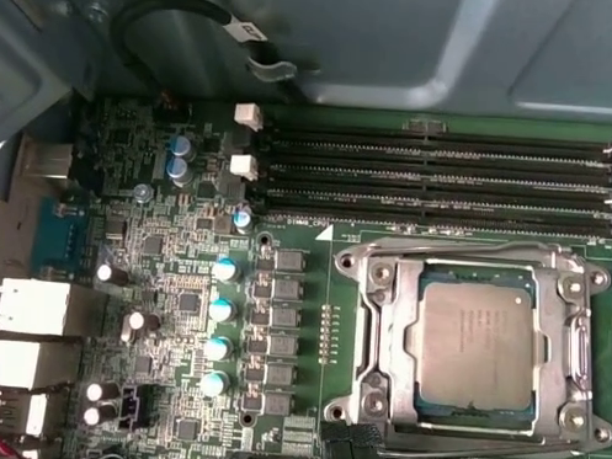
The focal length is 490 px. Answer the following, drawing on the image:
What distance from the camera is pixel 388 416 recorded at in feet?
0.548

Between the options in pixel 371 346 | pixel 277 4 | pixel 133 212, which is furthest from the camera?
pixel 133 212

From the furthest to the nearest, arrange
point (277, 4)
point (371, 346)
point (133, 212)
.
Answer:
point (133, 212) > point (371, 346) > point (277, 4)

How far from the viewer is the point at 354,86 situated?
194 mm

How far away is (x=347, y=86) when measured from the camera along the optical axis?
7.67 inches

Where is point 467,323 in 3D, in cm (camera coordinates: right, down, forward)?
(5.7, 3.3, 16.9)

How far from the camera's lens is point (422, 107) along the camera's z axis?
0.647ft

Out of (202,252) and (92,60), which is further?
(202,252)

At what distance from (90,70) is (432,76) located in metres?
0.120

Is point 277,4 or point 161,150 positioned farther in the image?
point 161,150

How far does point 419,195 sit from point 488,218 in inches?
1.09

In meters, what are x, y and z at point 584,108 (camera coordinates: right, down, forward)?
(0.108, -0.047, 0.186)

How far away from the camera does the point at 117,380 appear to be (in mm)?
179

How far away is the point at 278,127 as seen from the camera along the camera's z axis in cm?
19.4

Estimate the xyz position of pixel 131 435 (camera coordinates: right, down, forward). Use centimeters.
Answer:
(-6.3, 7.5, 17.4)

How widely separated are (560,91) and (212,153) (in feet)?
0.439

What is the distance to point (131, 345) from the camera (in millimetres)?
182

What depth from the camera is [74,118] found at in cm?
19.8

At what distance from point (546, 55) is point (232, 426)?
0.166m

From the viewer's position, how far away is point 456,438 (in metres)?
0.166

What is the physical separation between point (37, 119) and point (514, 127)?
0.179m

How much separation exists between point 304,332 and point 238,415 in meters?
0.038
